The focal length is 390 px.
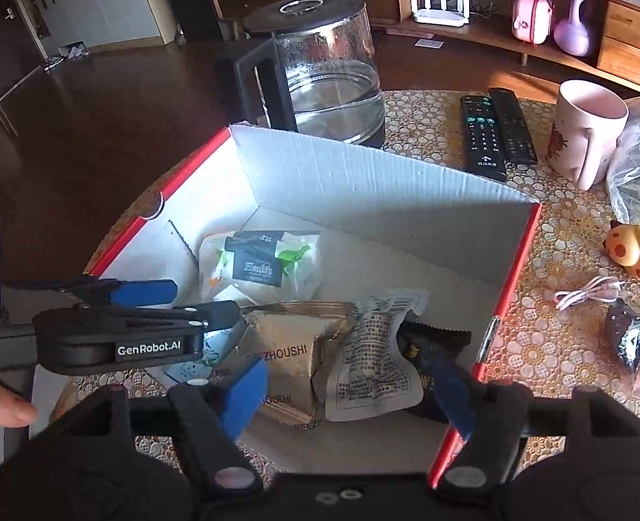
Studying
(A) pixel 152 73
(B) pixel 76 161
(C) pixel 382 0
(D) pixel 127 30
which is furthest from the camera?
(D) pixel 127 30

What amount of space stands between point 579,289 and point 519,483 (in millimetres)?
309

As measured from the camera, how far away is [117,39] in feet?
8.96

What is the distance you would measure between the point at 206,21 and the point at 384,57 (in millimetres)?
1257

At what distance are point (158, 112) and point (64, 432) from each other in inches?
82.59

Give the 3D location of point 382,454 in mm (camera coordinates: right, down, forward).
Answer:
(43, 139, 255)

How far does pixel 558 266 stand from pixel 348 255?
0.20 m

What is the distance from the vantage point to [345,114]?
1.321 ft

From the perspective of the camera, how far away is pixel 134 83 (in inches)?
87.07

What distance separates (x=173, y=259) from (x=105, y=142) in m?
1.88

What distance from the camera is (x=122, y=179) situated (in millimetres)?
1548

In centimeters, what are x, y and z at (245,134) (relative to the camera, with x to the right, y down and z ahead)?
(-7.0, -11.6, 34.9)

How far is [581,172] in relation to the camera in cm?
31.8

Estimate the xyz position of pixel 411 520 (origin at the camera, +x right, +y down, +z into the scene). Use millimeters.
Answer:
(12, 37, 46)

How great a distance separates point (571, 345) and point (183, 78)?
7.575 feet

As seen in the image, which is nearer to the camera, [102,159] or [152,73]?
[102,159]

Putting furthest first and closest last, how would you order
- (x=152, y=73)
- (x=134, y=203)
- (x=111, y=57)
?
(x=111, y=57), (x=152, y=73), (x=134, y=203)

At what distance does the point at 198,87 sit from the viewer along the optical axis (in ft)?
6.20

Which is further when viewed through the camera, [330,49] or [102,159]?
[102,159]

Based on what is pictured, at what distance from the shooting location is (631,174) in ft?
0.93

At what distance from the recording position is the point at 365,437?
265 millimetres

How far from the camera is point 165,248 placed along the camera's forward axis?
1.097 feet
